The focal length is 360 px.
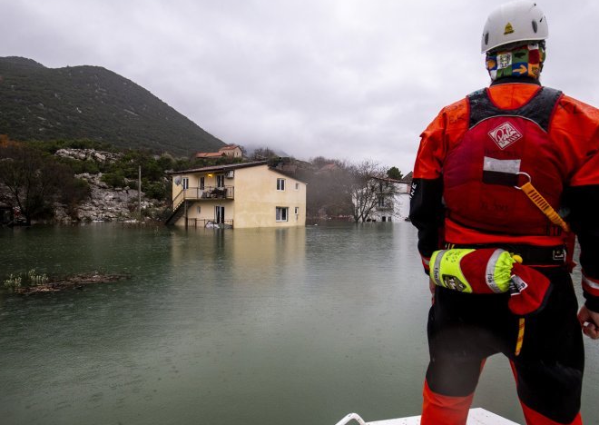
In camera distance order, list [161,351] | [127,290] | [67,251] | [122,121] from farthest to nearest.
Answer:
[122,121] > [67,251] > [127,290] > [161,351]

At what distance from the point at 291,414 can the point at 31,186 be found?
82.9ft

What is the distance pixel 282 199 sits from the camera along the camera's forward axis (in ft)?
80.0

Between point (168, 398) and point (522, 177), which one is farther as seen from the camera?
point (168, 398)

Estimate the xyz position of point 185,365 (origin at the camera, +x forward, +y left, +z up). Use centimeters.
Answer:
(287, 89, -121)

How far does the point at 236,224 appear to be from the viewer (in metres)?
22.1

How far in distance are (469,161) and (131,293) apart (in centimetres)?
517

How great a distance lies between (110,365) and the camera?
290 cm

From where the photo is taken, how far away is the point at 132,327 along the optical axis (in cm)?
380

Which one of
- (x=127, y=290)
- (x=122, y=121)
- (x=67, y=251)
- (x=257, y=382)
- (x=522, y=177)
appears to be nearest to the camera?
(x=522, y=177)

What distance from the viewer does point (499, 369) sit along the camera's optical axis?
9.09ft

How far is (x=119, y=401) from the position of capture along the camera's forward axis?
92.4 inches

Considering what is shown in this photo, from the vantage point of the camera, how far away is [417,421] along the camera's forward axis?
1.67 metres

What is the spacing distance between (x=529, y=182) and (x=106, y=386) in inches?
112

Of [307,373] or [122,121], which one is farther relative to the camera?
[122,121]

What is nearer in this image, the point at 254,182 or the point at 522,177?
the point at 522,177

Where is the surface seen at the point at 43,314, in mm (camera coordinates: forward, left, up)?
(4279, 2925, -1174)

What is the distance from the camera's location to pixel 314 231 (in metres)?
19.8

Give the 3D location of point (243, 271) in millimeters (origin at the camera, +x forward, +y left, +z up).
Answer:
(6946, 1053, -1143)

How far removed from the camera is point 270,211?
2370cm

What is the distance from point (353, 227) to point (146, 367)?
22034mm

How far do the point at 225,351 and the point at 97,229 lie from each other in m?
18.4

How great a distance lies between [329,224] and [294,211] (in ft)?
12.1
